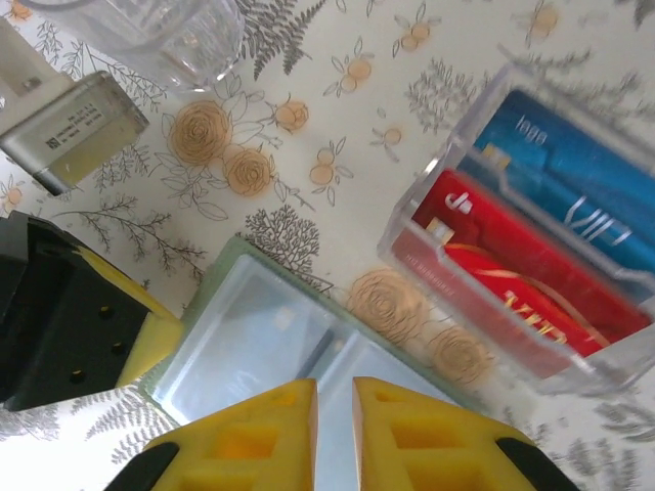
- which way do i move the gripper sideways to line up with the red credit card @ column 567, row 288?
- Right.
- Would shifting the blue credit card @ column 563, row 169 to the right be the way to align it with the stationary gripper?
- No.
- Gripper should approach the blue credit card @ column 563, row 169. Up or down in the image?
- Up.
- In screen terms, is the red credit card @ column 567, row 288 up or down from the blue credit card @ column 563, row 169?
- Down.
